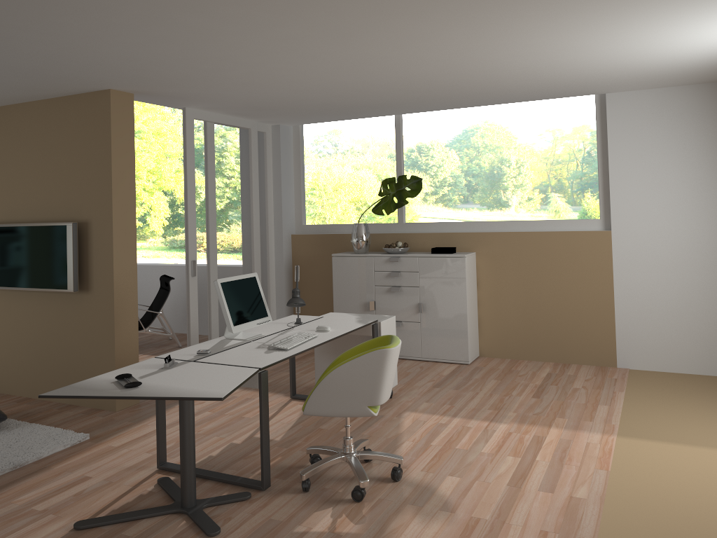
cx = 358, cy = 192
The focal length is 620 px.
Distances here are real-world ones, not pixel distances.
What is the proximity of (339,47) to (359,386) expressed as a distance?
6.90 feet

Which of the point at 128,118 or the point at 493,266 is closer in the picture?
the point at 128,118

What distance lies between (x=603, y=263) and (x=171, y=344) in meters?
5.07

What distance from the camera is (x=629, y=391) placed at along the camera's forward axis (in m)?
5.12

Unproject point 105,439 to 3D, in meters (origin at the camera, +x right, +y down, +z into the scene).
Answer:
(-1.79, 1.75, 4.36)

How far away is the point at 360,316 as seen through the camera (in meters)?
5.20

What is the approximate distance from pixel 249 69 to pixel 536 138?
321cm

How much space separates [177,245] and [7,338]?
9.17 metres

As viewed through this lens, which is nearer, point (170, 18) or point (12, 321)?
point (170, 18)

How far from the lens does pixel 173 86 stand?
504 cm

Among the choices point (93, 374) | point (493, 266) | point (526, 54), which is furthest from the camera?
point (493, 266)

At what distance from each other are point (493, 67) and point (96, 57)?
283cm

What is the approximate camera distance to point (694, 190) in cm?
560

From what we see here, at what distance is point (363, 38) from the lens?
3.81 meters

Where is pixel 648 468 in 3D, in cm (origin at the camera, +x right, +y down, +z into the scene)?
(171, 162, 363)

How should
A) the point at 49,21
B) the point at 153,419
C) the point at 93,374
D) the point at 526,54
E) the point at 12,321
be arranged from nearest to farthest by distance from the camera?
the point at 49,21
the point at 526,54
the point at 153,419
the point at 93,374
the point at 12,321

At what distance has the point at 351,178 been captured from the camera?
23.9 feet

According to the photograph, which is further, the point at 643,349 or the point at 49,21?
the point at 643,349

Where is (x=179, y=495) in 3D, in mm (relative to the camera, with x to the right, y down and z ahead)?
(-990, 1675, 3410)

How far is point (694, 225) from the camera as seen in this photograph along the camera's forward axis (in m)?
5.60

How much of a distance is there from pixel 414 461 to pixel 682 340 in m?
3.20

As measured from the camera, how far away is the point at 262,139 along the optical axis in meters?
7.28

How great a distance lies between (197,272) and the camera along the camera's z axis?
6.07m
